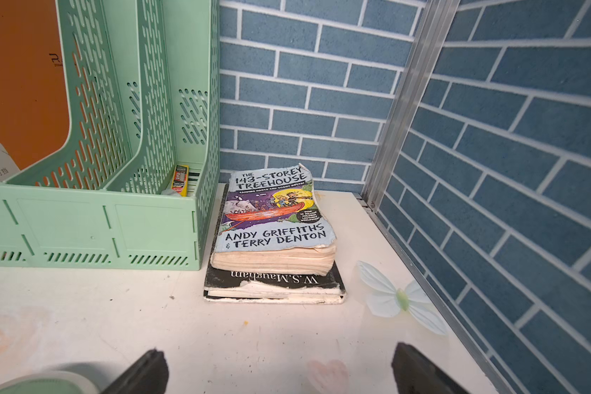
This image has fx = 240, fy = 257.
Are the gripper fingertips closer than 100 millimetres to the butterfly at pixel <394, 301>? no
Forward distance along the gripper's pointing direction, fingertips to the black book at pixel <228, 286>, in millimetres? roughly 128 millimetres
Looking at the gripper, is the black book at pixel <228, 286> off to its left or its right? left
